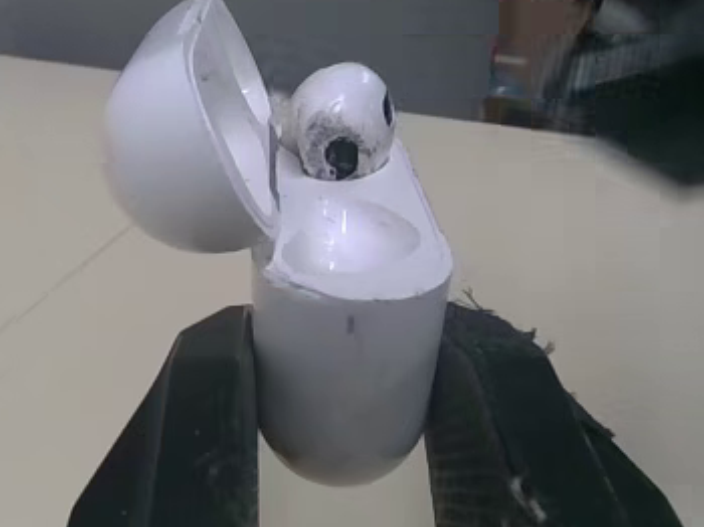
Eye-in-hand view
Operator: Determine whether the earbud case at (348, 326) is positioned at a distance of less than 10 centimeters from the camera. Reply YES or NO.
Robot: YES
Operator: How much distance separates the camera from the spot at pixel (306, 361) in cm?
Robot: 7.8
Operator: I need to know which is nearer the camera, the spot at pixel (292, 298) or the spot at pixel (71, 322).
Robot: spot at pixel (292, 298)
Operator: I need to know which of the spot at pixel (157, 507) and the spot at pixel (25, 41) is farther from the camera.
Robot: spot at pixel (25, 41)
